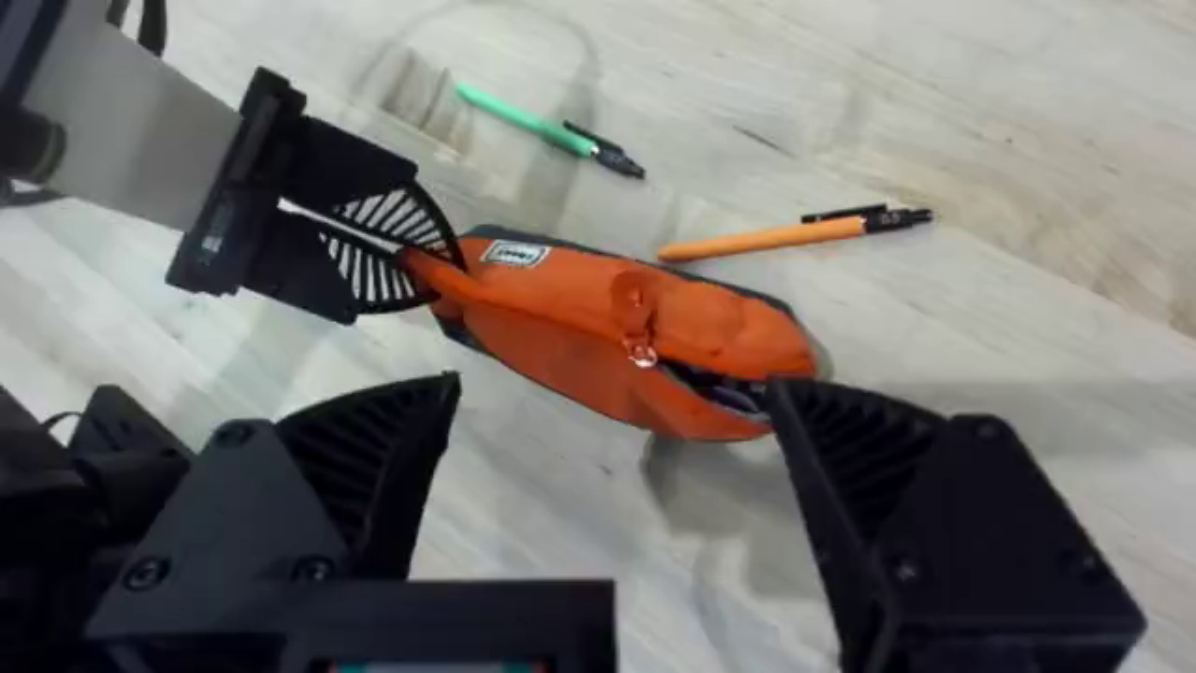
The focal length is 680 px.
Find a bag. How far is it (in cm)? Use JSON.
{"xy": [658, 344], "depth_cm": 30.5}
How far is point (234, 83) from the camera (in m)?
0.525
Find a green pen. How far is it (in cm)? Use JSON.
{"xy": [567, 137], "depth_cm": 42.2}
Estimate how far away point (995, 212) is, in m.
0.349
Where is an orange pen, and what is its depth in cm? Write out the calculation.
Location: (853, 223)
Opposite edges: (658, 252), (929, 211)
Apparent size = √((929 − 658)² + (252 − 211)²) = 274 px
Actual size ≈ 14.5 cm
Distance = focal length × actual size ÷ apparent size = 680 × 14.5 ÷ 274 = 36.0 cm
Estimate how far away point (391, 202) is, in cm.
35.7
